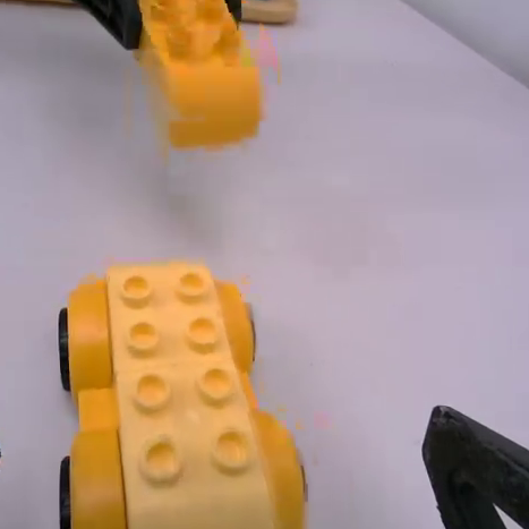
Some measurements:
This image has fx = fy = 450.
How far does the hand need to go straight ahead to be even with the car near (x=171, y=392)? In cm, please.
Approximately 1.4 cm.

